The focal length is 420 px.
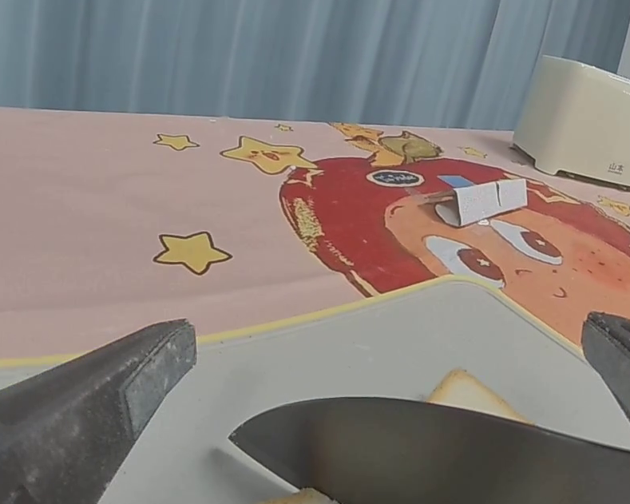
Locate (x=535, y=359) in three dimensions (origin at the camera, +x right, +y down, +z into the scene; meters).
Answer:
(0.101, 0.056, 0.184)

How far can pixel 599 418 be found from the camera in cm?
15.3

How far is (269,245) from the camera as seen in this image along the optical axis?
237 millimetres

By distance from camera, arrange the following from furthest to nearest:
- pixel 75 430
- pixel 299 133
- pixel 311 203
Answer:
pixel 299 133 > pixel 311 203 > pixel 75 430

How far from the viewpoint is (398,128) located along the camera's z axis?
1.800ft

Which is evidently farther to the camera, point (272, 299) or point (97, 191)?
point (97, 191)

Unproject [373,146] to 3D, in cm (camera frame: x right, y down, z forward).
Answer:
(6.4, -11.6, 44.9)

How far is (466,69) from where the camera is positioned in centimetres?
130.4

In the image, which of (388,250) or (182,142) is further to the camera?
(182,142)

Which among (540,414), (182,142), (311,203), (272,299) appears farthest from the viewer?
(182,142)

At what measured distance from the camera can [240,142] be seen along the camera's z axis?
1.208 feet

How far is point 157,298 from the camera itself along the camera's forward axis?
0.180 m

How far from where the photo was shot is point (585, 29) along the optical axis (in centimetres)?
161.9

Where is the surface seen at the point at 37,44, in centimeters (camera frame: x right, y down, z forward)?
(-52.2, -33.6, 62.4)

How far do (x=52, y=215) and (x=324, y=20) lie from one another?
3.025 ft

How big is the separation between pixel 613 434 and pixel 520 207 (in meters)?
0.251

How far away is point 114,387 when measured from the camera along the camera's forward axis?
0.080 meters

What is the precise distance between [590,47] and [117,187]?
2.400 metres

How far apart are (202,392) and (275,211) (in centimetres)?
14.8

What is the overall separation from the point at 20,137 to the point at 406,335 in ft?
0.950

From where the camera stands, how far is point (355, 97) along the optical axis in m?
1.106

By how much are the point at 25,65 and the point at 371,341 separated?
0.798 meters

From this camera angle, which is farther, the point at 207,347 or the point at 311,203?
the point at 311,203
